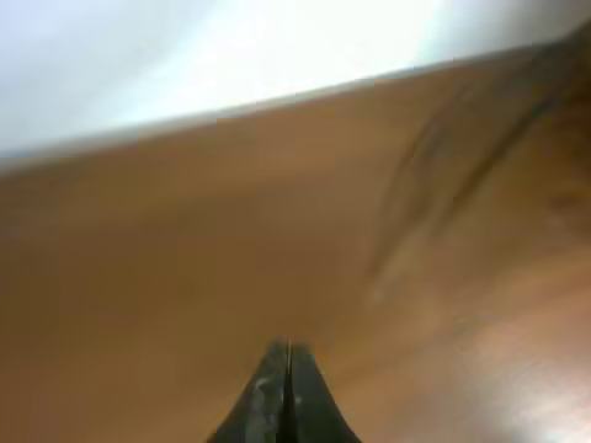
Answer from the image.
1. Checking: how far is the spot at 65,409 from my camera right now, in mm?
It's roughly 472 mm from the lens.
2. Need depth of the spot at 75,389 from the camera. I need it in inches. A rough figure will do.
Close to 19 in.
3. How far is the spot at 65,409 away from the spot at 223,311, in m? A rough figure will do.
About 0.22 m.
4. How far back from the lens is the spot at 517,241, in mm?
It's 645 mm away.
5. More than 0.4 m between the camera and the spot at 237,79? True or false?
True.
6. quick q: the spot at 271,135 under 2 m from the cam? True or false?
True.
